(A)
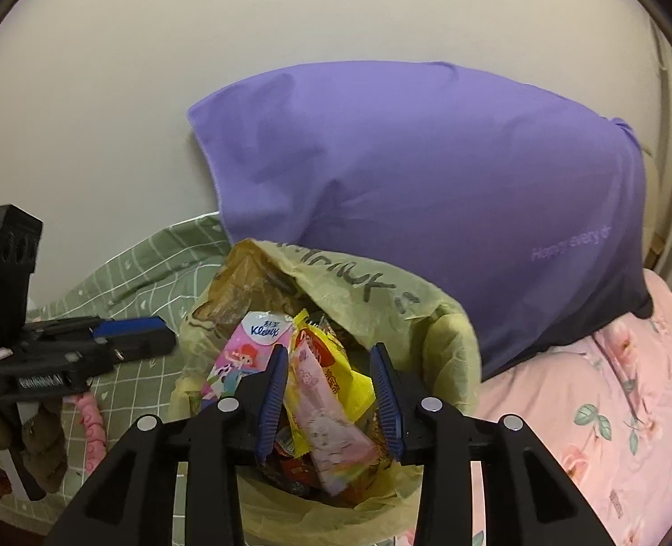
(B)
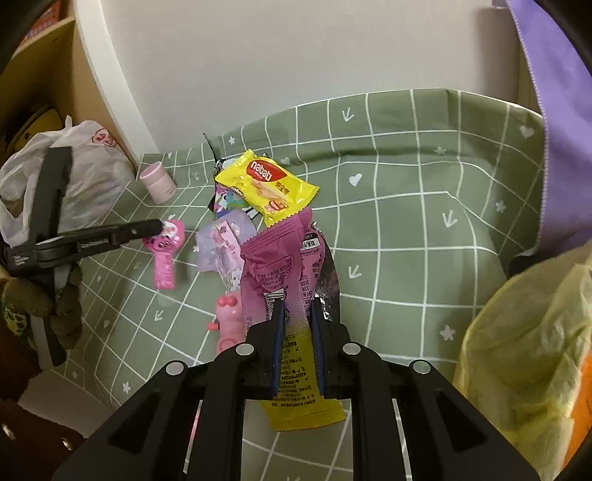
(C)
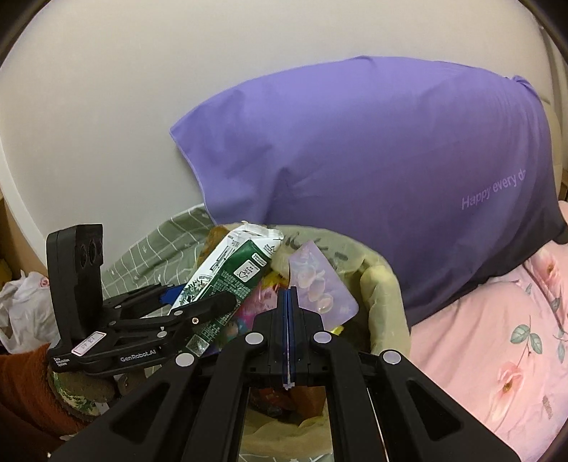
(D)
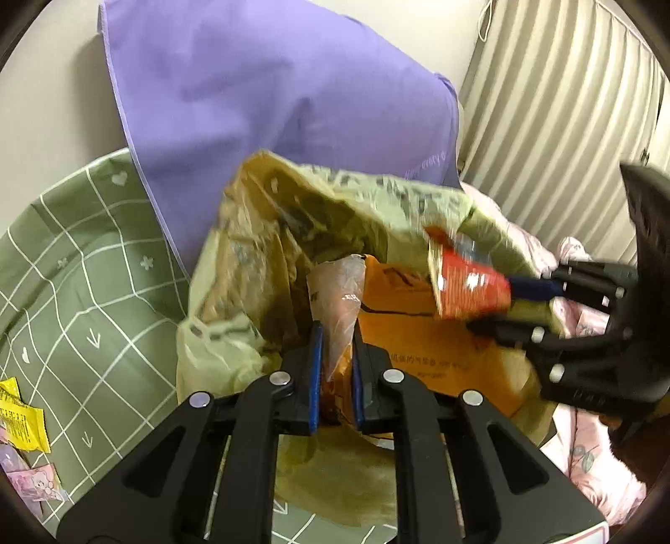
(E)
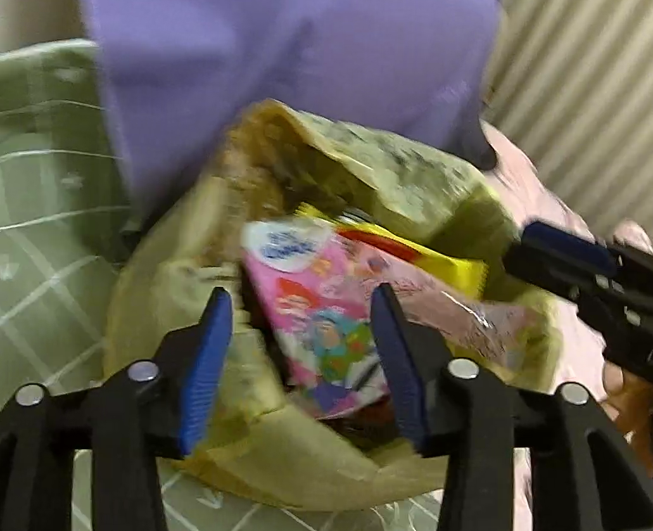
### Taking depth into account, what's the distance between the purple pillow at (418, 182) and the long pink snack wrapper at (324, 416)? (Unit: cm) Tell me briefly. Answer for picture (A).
About 24.4 centimetres apart.

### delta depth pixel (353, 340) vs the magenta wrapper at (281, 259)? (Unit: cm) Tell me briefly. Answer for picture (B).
by 3.5 centimetres

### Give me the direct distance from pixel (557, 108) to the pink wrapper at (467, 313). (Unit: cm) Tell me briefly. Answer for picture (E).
~184.5 centimetres

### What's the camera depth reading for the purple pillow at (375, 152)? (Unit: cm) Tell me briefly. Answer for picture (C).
27.2 centimetres or so.

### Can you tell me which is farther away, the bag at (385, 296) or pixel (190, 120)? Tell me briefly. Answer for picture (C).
It's pixel (190, 120).

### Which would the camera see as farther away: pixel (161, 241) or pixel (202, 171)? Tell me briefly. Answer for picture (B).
I think pixel (202, 171).

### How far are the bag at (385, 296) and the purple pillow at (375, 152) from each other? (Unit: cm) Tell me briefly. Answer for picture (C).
Roughly 20.9 centimetres.

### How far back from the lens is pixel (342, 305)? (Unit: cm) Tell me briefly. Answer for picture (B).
Looks like 19.3 centimetres.

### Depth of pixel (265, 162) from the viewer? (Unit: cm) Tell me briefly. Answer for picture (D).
Estimated at 12.1 centimetres.

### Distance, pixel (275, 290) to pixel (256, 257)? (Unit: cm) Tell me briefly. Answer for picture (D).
Around 2.5 centimetres, point to point.

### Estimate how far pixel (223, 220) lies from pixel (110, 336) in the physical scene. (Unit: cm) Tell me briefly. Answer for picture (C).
24.9 centimetres or so.

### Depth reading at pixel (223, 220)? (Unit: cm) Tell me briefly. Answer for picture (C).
33.5 centimetres from the camera.

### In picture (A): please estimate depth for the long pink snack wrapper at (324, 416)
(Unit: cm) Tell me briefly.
About 15.5 centimetres.

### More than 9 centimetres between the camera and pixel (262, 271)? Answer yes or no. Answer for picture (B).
Yes

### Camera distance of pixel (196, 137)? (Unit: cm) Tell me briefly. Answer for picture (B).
It's roughly 34.7 centimetres from the lens.

